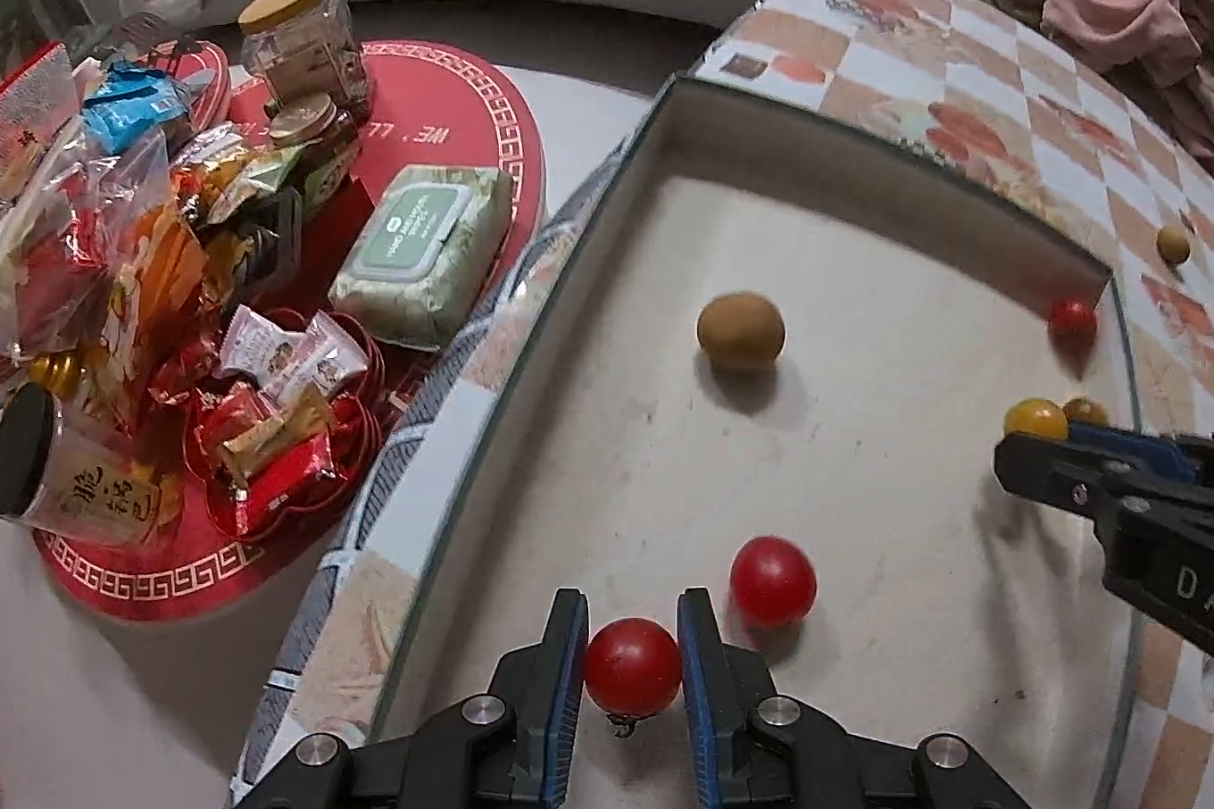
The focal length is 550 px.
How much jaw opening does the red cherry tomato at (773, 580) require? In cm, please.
2.2cm
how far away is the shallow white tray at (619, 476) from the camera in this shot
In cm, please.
15.8cm
